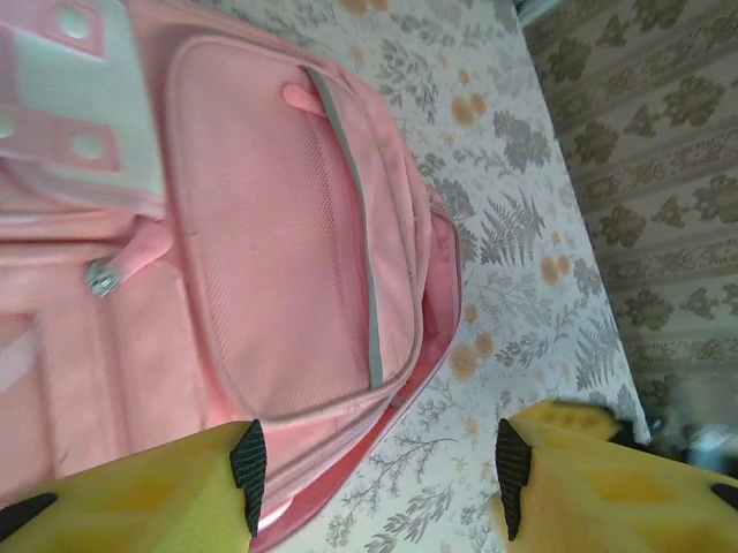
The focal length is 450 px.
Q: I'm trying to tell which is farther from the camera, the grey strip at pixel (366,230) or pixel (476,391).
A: pixel (476,391)
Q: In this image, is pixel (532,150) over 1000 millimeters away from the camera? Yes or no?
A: no
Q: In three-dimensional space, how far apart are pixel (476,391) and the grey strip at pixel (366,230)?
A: 267 millimeters
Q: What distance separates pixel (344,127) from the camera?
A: 293 millimeters
